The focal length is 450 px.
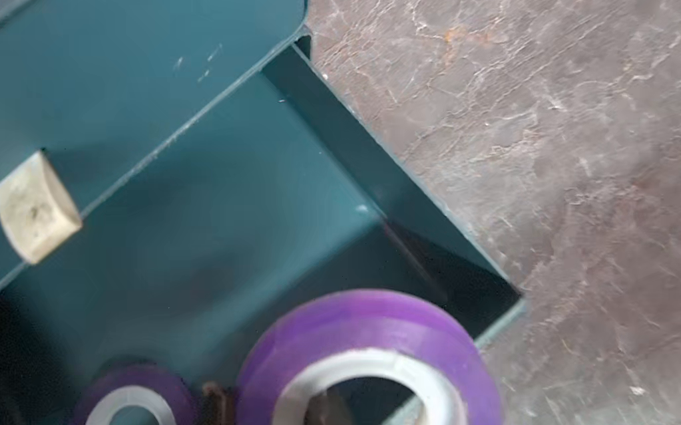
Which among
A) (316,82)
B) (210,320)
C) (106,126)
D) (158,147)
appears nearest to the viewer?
(106,126)

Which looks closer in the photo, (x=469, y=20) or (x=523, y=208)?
(x=523, y=208)

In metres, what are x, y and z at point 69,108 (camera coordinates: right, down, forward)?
(-0.063, -0.022, 0.094)

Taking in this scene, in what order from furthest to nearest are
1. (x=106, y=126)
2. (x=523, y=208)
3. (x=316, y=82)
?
1. (x=523, y=208)
2. (x=316, y=82)
3. (x=106, y=126)

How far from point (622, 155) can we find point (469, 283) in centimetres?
19.4

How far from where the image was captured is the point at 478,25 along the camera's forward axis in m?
0.33

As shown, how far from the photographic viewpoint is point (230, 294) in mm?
203

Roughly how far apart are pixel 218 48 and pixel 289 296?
0.380 ft

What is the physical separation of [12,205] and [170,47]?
51mm

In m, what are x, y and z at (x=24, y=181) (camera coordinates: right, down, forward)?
(-0.074, -0.007, 0.094)

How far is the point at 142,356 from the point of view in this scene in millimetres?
195

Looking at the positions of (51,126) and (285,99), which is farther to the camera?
(285,99)

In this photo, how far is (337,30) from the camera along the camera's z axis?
32.0cm

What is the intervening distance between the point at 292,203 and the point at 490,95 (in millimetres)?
178

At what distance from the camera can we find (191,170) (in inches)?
8.25

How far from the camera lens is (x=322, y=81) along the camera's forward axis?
16.4 centimetres

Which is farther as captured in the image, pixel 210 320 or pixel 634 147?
pixel 634 147

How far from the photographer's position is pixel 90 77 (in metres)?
0.09

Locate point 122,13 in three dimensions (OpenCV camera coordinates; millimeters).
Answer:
(-46, -39, 85)

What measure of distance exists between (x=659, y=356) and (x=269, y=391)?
282 millimetres

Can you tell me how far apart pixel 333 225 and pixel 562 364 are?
0.16 m

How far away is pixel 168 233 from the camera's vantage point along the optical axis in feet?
0.67

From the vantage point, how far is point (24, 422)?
0.604 feet
